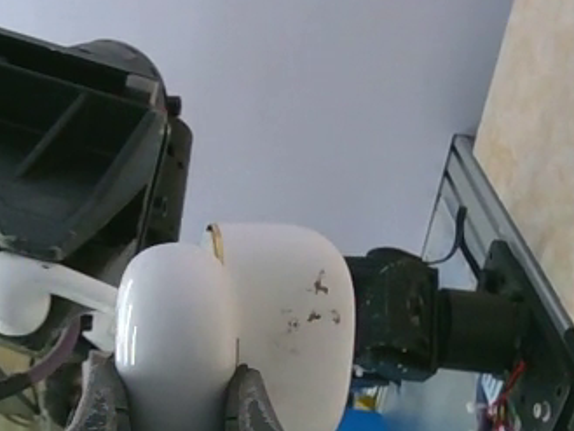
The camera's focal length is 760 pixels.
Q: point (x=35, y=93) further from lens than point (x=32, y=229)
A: Yes.
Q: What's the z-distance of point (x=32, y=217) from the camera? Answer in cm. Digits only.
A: 16.9
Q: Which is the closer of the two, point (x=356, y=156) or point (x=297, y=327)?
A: point (x=297, y=327)
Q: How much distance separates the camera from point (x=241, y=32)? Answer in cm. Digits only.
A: 78.9
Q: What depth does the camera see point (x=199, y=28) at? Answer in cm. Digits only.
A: 78.6
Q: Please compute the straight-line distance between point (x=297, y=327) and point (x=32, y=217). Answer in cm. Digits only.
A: 6.7
